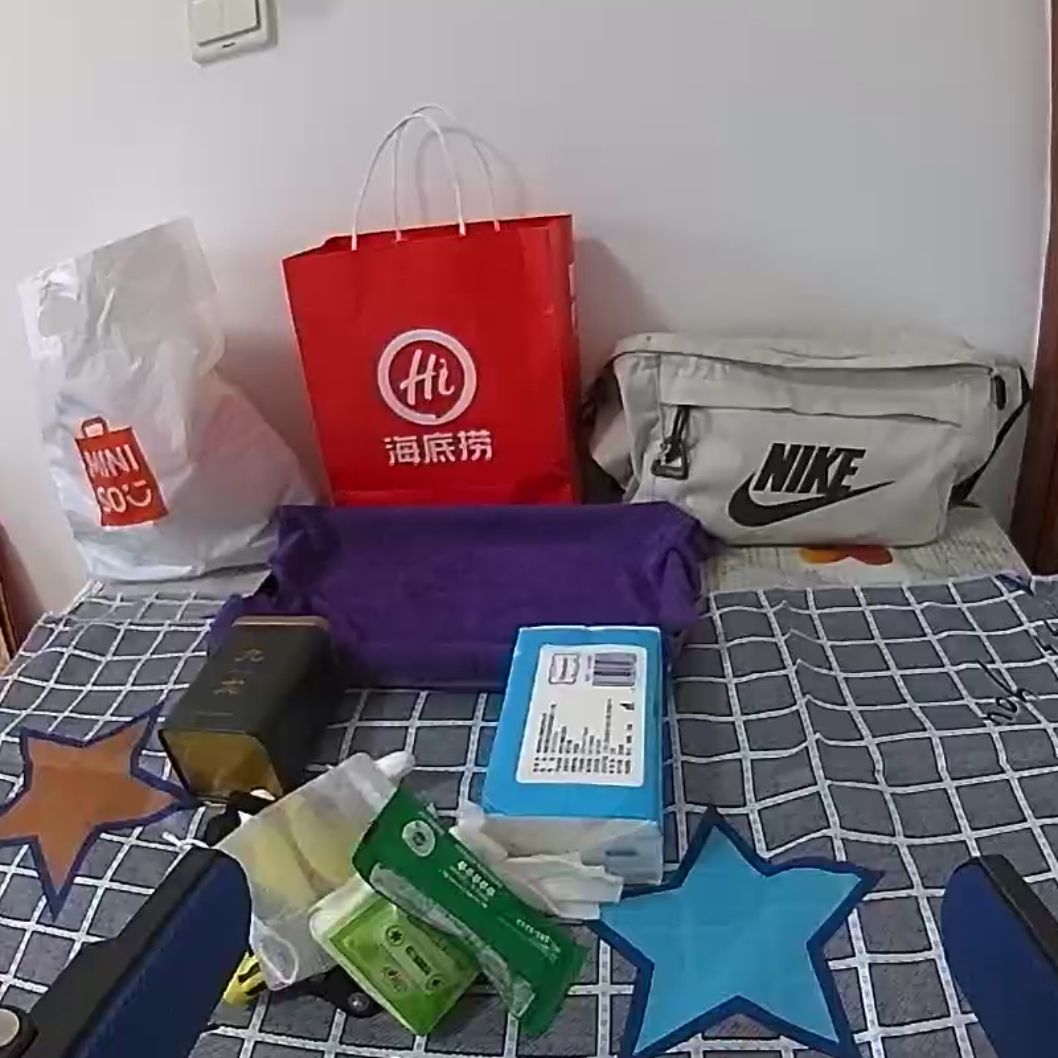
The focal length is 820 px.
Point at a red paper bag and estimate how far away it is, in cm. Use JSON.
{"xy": [437, 340], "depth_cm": 62.7}
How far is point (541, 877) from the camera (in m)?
0.388
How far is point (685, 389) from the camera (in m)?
0.653
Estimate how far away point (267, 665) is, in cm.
48.0
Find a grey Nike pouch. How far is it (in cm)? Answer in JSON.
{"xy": [782, 441], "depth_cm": 64.6}
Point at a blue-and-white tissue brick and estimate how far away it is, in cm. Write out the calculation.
Position in the image: (577, 746)
Endpoints: (491, 752), (662, 754)
Size in pixels = sqrt((662 - 491)**2 + (754 - 752)**2) = 171 px
Physical size ~ 8.9 cm
Depth = focal length * physical size / size in pixels = 820 * 8.9 / 171 = 42.7 cm
